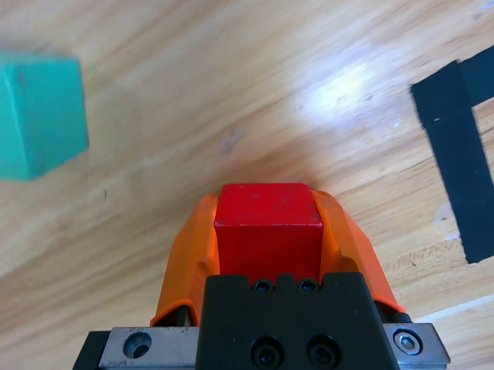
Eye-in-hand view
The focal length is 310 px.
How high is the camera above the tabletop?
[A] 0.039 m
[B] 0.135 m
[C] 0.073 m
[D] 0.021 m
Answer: B
